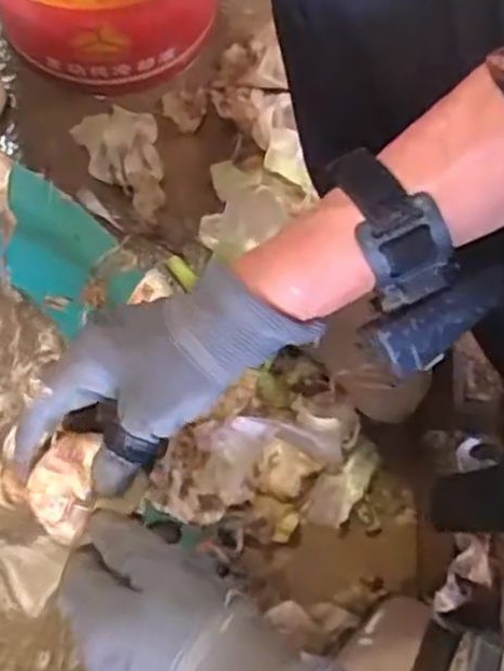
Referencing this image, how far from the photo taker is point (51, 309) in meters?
0.576

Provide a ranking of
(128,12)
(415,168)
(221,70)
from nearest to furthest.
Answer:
(415,168) → (128,12) → (221,70)

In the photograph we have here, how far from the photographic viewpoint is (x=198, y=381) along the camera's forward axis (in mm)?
336

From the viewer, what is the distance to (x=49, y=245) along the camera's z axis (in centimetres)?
52.8

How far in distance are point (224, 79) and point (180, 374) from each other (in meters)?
0.489

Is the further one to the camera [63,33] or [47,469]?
[63,33]

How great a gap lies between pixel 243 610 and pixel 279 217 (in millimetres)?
402

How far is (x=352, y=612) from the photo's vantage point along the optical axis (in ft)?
2.015

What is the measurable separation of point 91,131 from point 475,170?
1.460 feet

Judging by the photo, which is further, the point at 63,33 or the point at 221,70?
the point at 221,70

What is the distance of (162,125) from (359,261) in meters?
0.452

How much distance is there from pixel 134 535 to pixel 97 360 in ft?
0.251

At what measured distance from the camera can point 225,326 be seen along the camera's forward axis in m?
0.331

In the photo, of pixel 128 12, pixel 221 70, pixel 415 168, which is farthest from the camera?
pixel 221 70

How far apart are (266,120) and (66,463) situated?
1.397 feet

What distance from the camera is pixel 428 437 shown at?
2.152 feet

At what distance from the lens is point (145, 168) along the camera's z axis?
2.230ft

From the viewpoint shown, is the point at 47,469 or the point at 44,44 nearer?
the point at 47,469

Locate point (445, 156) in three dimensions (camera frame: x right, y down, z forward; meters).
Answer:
(0.081, -0.076, 0.325)

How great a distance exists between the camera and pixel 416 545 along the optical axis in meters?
0.660

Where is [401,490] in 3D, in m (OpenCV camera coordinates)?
(0.119, 0.124, 0.664)

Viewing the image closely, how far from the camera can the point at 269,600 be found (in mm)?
632

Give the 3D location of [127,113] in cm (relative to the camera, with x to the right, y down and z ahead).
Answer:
(-12.2, -21.8, 72.0)
